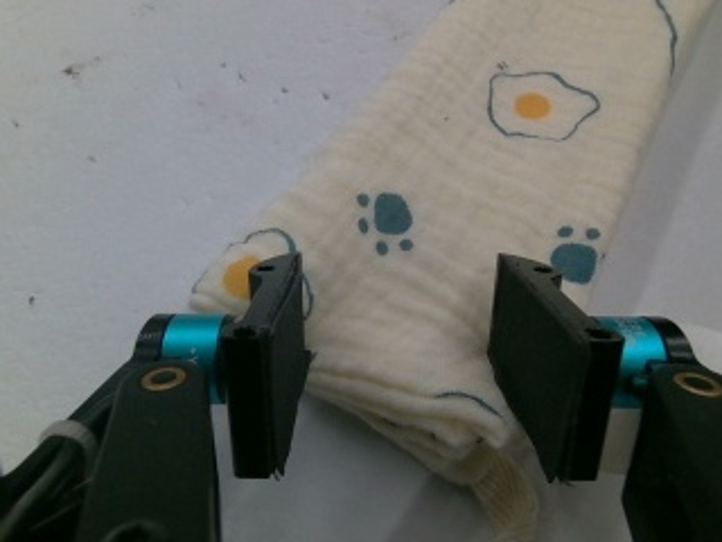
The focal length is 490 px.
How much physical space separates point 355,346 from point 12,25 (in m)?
0.19

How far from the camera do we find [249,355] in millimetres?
69

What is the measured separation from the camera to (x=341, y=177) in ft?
0.37

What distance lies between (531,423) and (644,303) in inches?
2.72

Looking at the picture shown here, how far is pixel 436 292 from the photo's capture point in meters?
0.10

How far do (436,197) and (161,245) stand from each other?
75mm

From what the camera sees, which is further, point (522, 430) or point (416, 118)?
point (416, 118)

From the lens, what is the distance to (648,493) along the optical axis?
2.57 inches

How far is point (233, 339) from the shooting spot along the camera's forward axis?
69mm

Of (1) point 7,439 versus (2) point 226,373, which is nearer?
(2) point 226,373

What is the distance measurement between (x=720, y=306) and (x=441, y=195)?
80 mm

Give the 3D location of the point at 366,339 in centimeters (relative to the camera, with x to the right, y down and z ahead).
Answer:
(0.1, 1.4, 9.6)

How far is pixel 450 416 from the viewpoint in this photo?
86mm

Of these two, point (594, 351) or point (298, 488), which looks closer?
point (594, 351)

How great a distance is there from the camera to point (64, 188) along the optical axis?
0.14 m

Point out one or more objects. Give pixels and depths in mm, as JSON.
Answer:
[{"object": "small loop tag", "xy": [502, 497], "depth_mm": 88}]

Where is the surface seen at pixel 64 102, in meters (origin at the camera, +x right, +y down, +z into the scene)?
(-0.098, -0.056, 0.159)

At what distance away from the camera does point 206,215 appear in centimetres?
13.8
